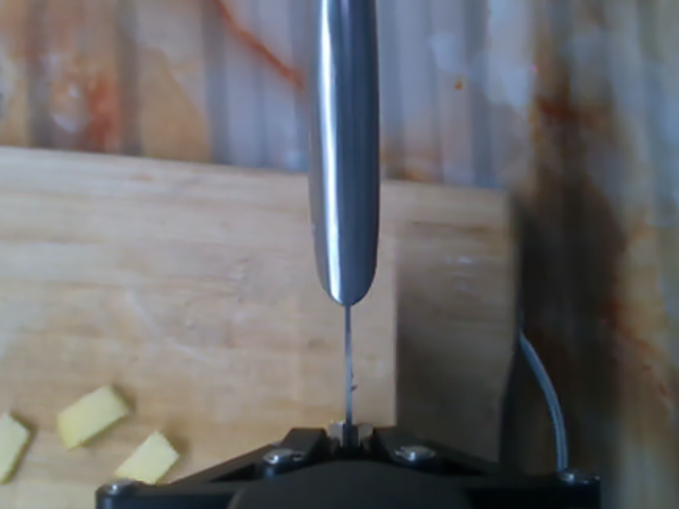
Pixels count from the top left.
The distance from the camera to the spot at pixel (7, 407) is 30.4 cm.
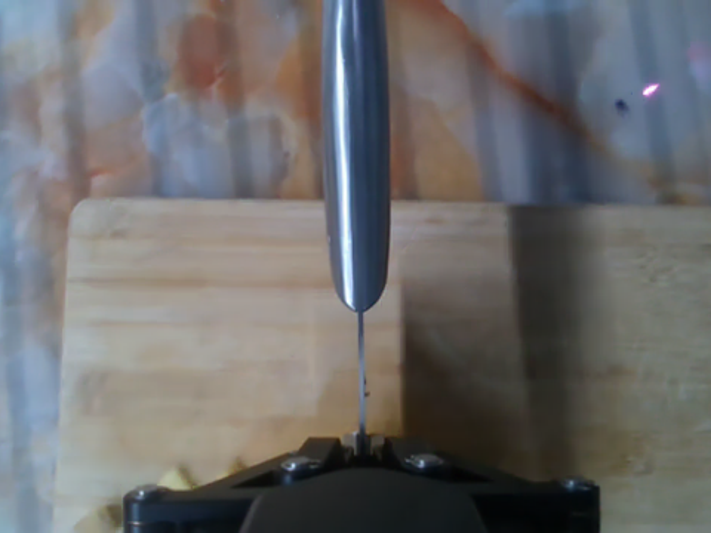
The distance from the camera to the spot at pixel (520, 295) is 29.6 cm.
